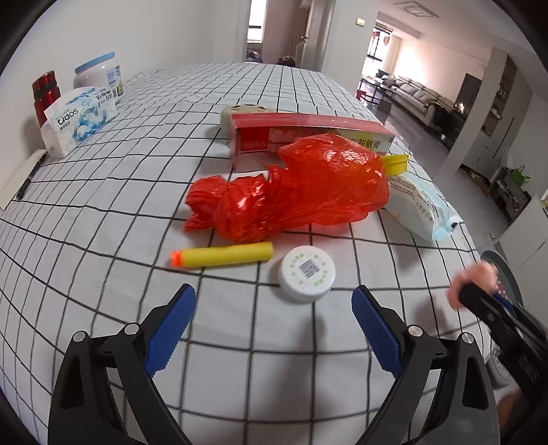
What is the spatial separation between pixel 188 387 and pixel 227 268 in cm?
8.8

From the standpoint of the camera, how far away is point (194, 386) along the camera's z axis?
0.093m

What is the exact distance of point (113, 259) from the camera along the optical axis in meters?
0.133

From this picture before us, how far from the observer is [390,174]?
0.608 ft

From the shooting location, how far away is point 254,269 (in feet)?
0.484

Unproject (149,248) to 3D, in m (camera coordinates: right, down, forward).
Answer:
(-0.099, 0.015, 0.146)

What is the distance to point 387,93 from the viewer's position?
4062mm

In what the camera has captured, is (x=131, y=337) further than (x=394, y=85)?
No

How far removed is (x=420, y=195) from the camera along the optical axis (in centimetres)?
16.3

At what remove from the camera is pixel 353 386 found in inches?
3.97

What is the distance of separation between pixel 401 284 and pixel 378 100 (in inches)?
182.04

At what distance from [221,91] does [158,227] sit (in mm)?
405

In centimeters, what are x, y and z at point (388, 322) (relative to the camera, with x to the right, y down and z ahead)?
(4.9, 4.0, 7.4)

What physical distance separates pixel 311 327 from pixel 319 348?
15mm

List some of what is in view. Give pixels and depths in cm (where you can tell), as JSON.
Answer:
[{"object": "pen", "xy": [24, 186]}, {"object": "tissue pack", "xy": [81, 115]}, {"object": "red container", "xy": [46, 94]}, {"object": "white round lid", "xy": [307, 274], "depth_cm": 13.7}, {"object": "yellow foam dart", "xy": [223, 255], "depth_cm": 14.0}, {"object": "pale blue wipes packet", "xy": [421, 205], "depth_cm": 16.0}]

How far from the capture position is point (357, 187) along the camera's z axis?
130 millimetres

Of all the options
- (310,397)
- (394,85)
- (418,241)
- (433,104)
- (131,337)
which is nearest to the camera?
(131,337)

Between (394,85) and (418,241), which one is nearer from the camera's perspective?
(418,241)
